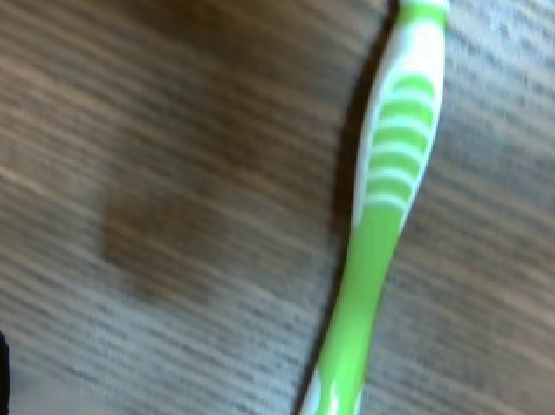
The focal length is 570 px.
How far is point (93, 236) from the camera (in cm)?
12.2
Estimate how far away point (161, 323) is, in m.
0.125
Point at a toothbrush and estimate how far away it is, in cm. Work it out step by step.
Location: (404, 103)
Opposite edges: (360, 150), (424, 166)
Span in pixels = √((424 − 360)² + (166 − 150)²) = 66 px
Real span ≈ 1.2 cm
Depth = focal length × real span ÷ span in pixels = 570 × 1.2 ÷ 66 = 10.4 cm
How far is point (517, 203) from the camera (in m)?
0.115
